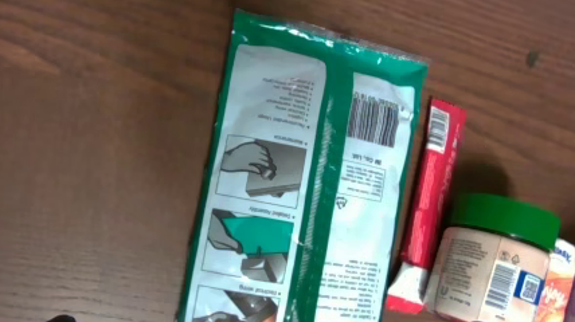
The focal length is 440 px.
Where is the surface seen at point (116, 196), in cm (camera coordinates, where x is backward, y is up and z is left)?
(-26.2, -2.2, 10.5)

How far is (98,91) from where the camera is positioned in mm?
265

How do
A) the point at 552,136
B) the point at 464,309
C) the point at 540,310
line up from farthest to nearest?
1. the point at 552,136
2. the point at 540,310
3. the point at 464,309

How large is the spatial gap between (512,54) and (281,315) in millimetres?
271

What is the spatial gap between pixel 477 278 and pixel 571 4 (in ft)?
0.860

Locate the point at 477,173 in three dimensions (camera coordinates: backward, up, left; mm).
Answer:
(-336, -10, -144)

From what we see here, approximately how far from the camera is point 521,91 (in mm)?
354

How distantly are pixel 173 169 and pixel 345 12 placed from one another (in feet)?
0.535

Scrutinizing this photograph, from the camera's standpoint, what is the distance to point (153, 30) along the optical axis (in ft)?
0.913

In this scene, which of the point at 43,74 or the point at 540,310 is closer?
the point at 43,74

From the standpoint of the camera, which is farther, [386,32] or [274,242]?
[386,32]

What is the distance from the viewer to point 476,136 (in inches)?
13.31

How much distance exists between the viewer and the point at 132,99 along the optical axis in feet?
0.887

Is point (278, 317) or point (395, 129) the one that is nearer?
point (278, 317)

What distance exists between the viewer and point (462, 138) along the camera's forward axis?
33.5 cm

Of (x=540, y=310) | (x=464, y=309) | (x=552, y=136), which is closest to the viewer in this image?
(x=464, y=309)

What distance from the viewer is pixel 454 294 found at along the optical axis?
263mm

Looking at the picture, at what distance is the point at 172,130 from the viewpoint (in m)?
0.275

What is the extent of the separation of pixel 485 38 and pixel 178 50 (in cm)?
23.5

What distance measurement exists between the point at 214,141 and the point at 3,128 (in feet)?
0.400

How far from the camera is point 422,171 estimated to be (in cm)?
31.0

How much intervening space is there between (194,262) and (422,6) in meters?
0.248

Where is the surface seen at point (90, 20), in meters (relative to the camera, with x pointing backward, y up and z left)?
(-0.268, 0.085, 0.121)
